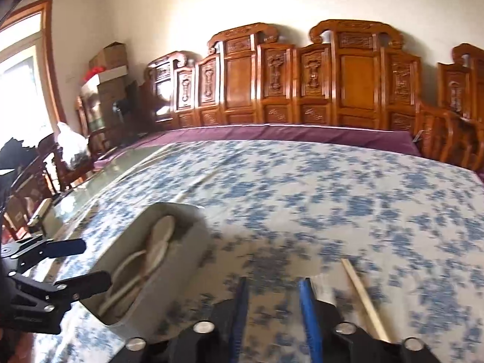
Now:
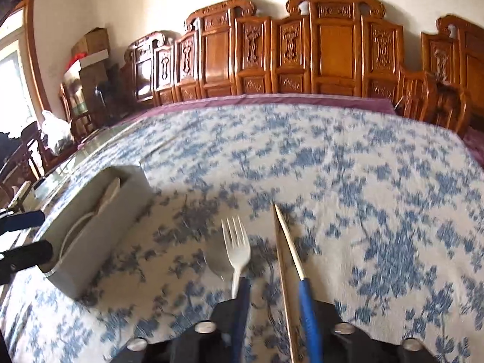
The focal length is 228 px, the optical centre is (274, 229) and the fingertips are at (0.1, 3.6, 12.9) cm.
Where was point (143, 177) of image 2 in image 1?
[204, 221]
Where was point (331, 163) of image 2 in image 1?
[380, 212]
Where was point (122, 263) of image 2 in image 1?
[194, 312]
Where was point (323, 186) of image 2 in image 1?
[378, 237]
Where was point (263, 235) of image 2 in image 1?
[338, 287]
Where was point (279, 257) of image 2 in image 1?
[356, 307]
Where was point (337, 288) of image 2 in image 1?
[402, 329]
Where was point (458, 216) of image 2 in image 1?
[483, 260]
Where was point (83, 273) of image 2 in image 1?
[150, 323]
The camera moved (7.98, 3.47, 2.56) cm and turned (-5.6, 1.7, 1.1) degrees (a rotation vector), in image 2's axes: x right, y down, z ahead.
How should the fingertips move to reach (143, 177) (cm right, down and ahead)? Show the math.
In image 1: (204, 221)
Lens distortion: too large to triangulate
Depth: about 27.8 cm
Right of the camera: about -18.6 cm
Down from the camera: about -7.4 cm
From the fingertips = (right, down, depth) - fingertips = (-18.6, -7.4, 27.8) - (0.1, 3.6, 12.9) = (-18.7, -11.0, 14.9) cm
Would closing now pinch that exact spot? no
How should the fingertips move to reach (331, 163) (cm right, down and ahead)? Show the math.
In image 1: (380, 212)
Lens distortion: too large to triangulate
Depth: about 32.5 cm
Right of the camera: about 8.5 cm
Down from the camera: about -10.0 cm
From the fingertips = (right, down, depth) - fingertips = (8.5, -10.0, 32.5) - (0.1, 3.6, 12.9) = (8.4, -13.6, 19.6) cm
Would closing now pinch that exact spot? no
